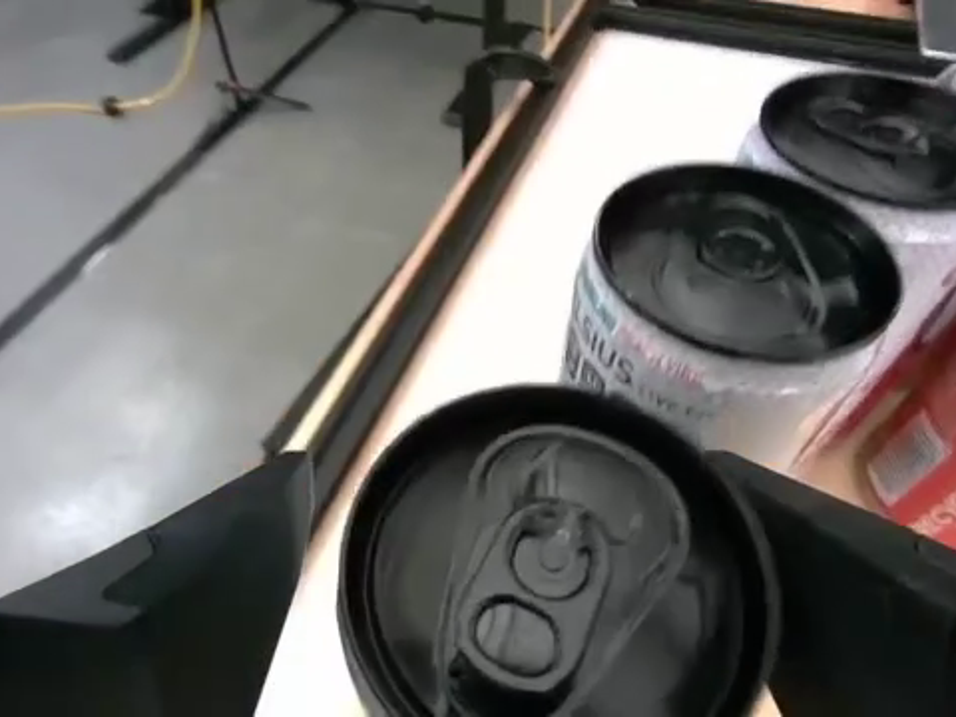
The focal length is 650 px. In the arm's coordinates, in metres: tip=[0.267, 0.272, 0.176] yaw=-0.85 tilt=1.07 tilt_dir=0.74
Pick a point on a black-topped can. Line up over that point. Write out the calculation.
Black-topped can: at (554, 558)
Where the gripper would land: (499, 477)
Gap right in the picture ≈ 0.005 m
Gap up in the picture ≈ -0.022 m
Picture right, in the arm's axes = (cos(yaw), sin(yaw)) = (cos(-0.85), sin(-0.85)) = (0.660, -0.751)
Picture up, in the arm's axes = (-sin(yaw), cos(yaw)) = (0.751, 0.660)
Move = gap right × picture right + gap up × picture up = 0.005 × (0.660, -0.751) + (-0.022) × (0.751, 0.660) = (-0.013, -0.018) m
Goal = tip + move = (0.267, 0.272) + (-0.013, -0.018) = (0.254, 0.254) m
Distance to move = √((-0.013)² + (-0.018)²) = 0.022 m
Lined up to begin with (within 0.02 m)? 0.022 ≥ 0.02, so no
